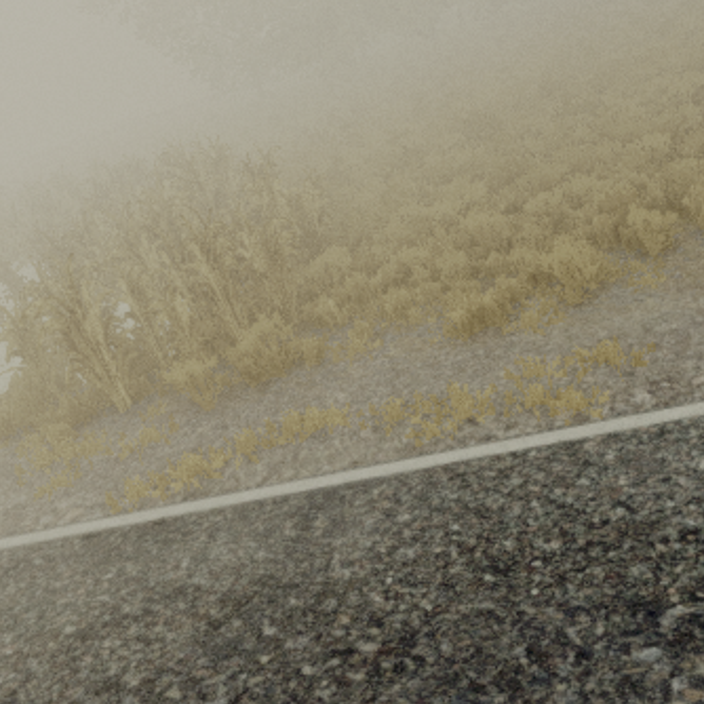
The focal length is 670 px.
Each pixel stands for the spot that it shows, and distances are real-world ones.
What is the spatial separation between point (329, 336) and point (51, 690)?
486 cm

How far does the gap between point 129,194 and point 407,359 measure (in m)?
12.4

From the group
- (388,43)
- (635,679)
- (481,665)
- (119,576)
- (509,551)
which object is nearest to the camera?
(635,679)

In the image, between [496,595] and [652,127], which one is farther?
[652,127]

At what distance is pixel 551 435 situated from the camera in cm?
531

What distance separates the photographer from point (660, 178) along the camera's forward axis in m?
9.11

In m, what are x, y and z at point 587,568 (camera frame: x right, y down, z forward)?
(1.34, 1.22, 4.11)

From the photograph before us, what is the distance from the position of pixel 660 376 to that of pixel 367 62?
3417 centimetres

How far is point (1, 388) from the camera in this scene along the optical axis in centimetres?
1245

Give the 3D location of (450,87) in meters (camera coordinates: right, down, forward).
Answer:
(2.89, -7.93, 19.53)

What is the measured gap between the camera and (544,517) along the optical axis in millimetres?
4557

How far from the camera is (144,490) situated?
6.49m

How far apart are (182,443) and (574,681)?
187 inches

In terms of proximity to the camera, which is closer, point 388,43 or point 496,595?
point 496,595

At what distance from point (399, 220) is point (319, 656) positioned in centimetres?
771

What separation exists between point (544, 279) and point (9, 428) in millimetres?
7027

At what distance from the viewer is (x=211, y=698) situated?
4.09m

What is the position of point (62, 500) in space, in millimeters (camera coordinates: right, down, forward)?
(-2993, 1495, 6993)

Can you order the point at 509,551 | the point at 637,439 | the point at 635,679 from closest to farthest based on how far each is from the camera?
the point at 635,679, the point at 509,551, the point at 637,439

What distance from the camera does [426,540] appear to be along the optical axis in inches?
185

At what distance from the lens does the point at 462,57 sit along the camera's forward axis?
24371mm

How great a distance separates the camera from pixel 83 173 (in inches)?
1287

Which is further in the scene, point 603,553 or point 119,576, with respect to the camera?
point 119,576
